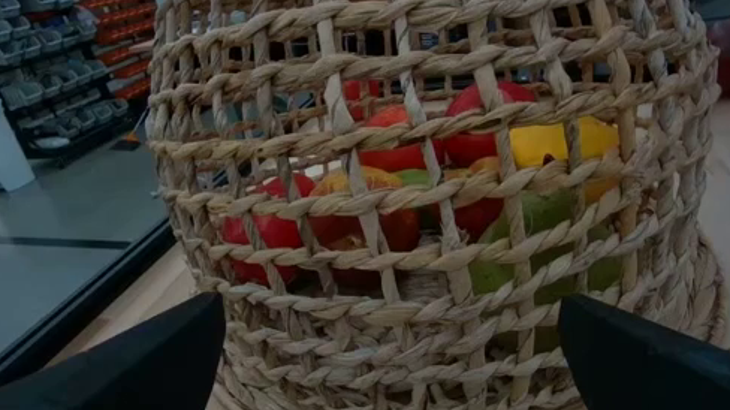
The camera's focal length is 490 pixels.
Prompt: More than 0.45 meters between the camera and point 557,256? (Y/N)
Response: N

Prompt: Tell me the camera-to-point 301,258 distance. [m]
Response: 0.20

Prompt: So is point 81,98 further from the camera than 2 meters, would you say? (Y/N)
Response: Y

